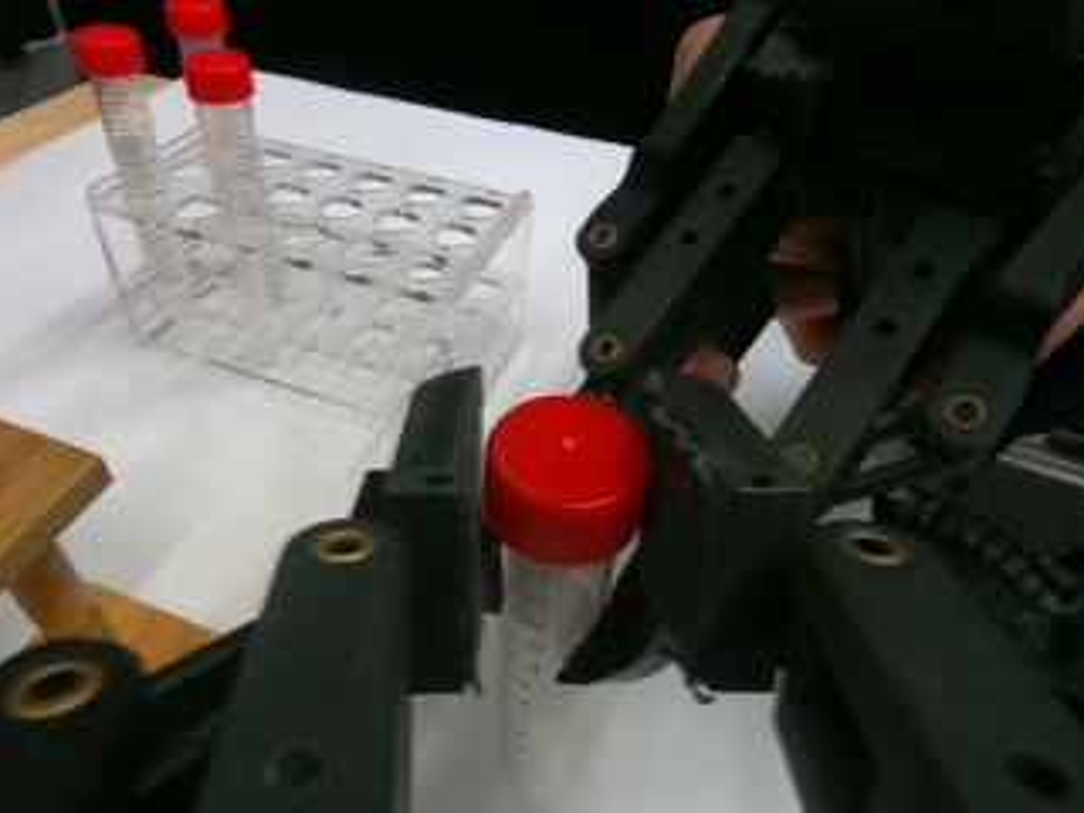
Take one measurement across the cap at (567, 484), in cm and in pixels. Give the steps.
Real span: about 2.2 cm
Edges: (567, 398), (567, 564)
Span in the image = 564 - 398 = 166 px
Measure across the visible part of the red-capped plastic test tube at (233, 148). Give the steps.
Real span: about 9.1 cm
Edges: (214, 53), (267, 315)
Span in the image = sqrt((267 - 214)^2 + (315 - 53)^2) = 267 px
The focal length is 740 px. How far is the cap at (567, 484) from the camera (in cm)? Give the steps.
Distance = focal length * real span / span in the image = 740 * 2.2 / 166 = 9.8 cm
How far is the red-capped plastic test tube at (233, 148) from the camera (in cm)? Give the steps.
Distance = focal length * real span / span in the image = 740 * 9.1 / 267 = 25.2 cm
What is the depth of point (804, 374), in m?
0.332
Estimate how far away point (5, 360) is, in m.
0.314
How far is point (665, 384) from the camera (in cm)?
9.5
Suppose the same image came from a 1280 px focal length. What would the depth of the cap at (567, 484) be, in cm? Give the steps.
Distance = focal length * real span / span in the image = 1280 * 2.2 / 166 = 17.0 cm
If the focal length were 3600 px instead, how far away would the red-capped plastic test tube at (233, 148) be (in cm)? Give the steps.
Distance = focal length * real span / span in the image = 3600 * 9.1 / 267 = 122.7 cm
